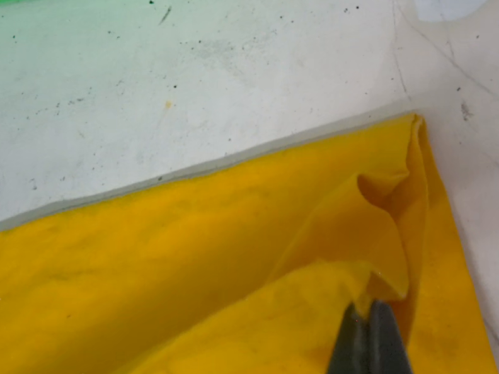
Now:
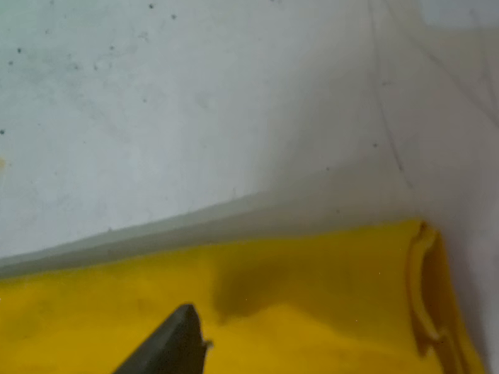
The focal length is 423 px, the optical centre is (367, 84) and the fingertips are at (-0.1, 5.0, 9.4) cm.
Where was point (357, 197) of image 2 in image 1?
[381, 108]
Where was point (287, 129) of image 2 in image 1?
[346, 74]
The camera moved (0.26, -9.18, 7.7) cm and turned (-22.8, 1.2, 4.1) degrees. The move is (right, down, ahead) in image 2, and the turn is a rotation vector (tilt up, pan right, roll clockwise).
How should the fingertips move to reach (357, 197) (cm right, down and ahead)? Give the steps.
In image 1: (381, 108)
Lens distortion: small
With the camera's turn undone = (381, 108) rotated by (22.8, -1.2, -4.1) degrees = (368, -67)
Shift in y = -67 − 197 = -264 px
Pixels from centre = -67 − 84 = -151 px
Depth = (focal length × move down − pixels from centre × move ahead) ÷ shift = (423 × (-9.18) − (-151) × 7.7) ÷ (-264) = (-3883.14 − (-1162.7)) ÷ (-264) = -2720.44 ÷ (-264) = 10.3 cm
Right of the camera ≈ -0.3 cm
Down from the camera ≈ 2.6 cm
Offset = (right, down, depth) − fingertips = (-0.3, 2.6, 10.3) − (-0.1, 5.0, 9.4) = (-0.2, -2.4, 0.9) cm
Between the fingers? no
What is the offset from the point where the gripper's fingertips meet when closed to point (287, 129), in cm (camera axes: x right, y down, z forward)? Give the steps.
In image 1: (346, 74)
Lens distortion: small
With the camera's turn undone = (346, 74) rotated by (22.8, -1.2, -4.1) degrees = (327, -104)
Shift in y = -104 − 129 = -233 px
Pixels from centre = -104 − 84 = -188 px
Depth = (focal length × move down − pixels from centre × move ahead) ÷ shift = (423 × (-9.18) − (-188) × 7.7) ÷ (-233) = (-3883.14 − (-1447.6)) ÷ (-233) = -2435.54 ÷ (-233) = 10.5 cm
Right of the camera = (x − centre x) × depth ÷ focal length = (287 − 367) × 10.5 ÷ 423 = -2.0 cm
Down from the camera = (y − centre y) × depth ÷ focal length = (129 − 84) × 10.5 ÷ 423 = 1.1 cm
Offset = (right, down, depth) − fingertips = (-2.0, 1.1, 10.5) − (-0.1, 5.0, 9.4) = (-1.9, -3.9, 1.1) cm
Between the fingers? no
